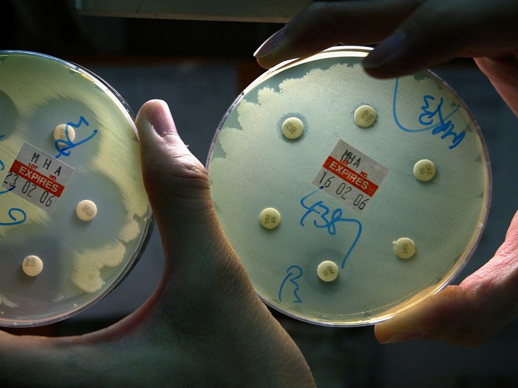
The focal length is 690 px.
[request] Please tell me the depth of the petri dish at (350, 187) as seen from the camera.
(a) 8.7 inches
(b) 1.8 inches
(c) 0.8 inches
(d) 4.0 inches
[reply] a
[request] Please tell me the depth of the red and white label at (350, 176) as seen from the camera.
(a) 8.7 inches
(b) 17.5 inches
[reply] a
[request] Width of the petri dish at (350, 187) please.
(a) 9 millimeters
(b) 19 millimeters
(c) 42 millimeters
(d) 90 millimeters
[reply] d
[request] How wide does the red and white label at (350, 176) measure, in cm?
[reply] 1.9 centimeters
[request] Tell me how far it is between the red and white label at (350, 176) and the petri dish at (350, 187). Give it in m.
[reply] 0.004 meters
